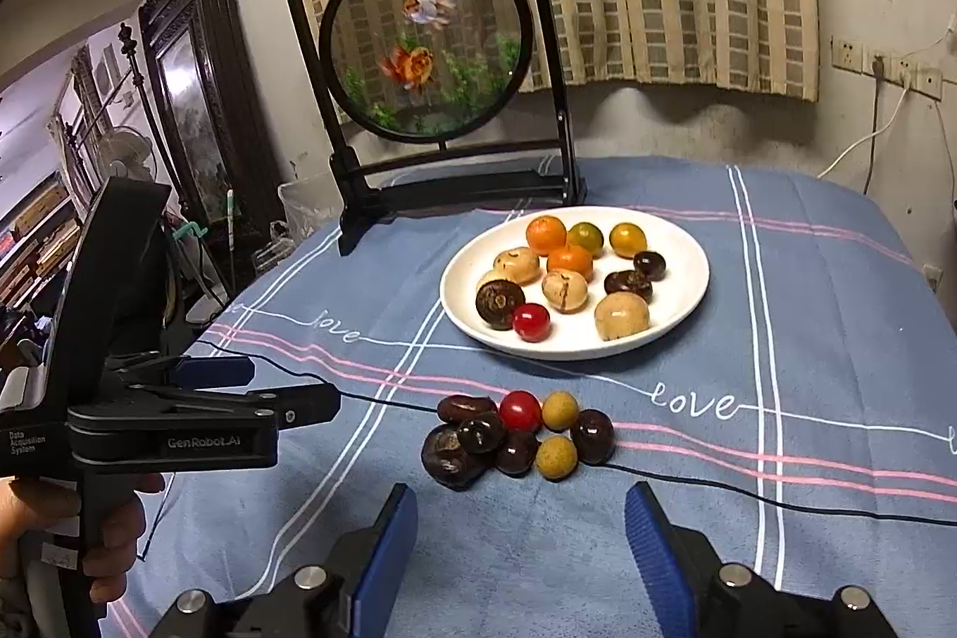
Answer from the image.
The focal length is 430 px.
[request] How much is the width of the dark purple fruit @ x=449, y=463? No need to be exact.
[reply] 3 centimeters, roughly.
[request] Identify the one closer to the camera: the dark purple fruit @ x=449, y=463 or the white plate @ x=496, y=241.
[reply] Looks like the dark purple fruit.
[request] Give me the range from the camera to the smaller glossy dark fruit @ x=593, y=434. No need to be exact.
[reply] Roughly 27 centimeters from the viewpoint.
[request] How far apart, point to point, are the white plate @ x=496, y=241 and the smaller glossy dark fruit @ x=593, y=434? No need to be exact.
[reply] Looks like 29 centimeters.
